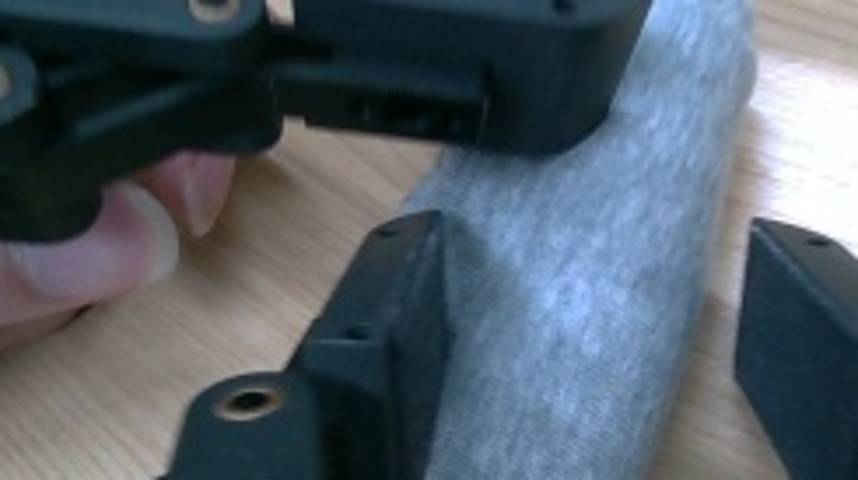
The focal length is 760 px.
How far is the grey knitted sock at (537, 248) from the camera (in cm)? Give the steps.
Actual size ≈ 3.3 cm
Opposite edges: (448, 226), (703, 289)
Apparent size = √((703 - 448)² + (289 - 226)²) = 263 px
Distance = focal length × actual size / apparent size = 760 × 3.3 / 263 = 9.5 cm
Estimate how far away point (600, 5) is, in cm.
7.6
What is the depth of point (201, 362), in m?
0.14
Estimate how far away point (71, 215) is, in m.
0.08
